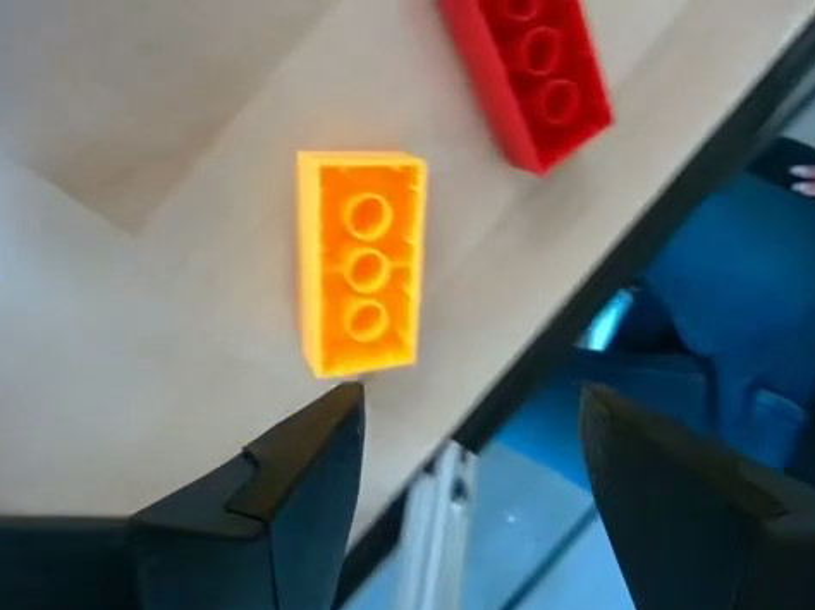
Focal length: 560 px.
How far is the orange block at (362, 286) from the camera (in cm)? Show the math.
Real size ≈ 6.7 cm
Edges: (362, 152), (362, 373)
Size in pixels = 373 - 152 = 221 px
Distance = focal length × real size / size in pixels = 560 × 6.7 / 221 = 17.0 cm
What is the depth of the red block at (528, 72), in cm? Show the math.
Real size ≈ 3.8 cm
Edges: (475, 93), (594, 48)
Size in pixels = √((594 - 475)² + (93 - 48)²) = 127 px
Distance = focal length × real size / size in pixels = 560 × 3.8 / 127 = 16.8 cm
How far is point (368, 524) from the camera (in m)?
0.242
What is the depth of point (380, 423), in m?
0.223
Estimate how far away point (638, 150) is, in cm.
22.1
